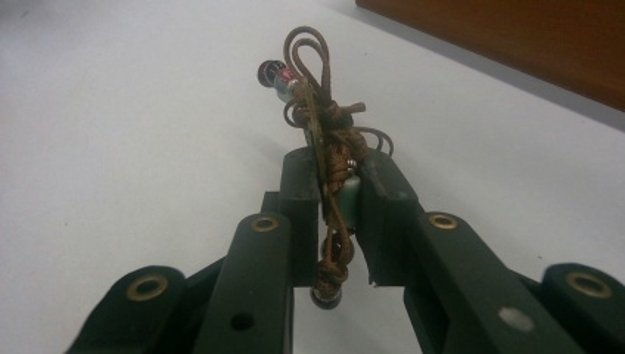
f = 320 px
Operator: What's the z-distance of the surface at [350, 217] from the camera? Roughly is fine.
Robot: 10 cm
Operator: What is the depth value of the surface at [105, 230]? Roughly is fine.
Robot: 15 cm
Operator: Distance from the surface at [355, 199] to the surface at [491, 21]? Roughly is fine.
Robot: 14 cm
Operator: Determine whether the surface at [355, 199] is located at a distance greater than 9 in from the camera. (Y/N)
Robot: N
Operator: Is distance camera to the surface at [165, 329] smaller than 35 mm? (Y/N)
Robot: N
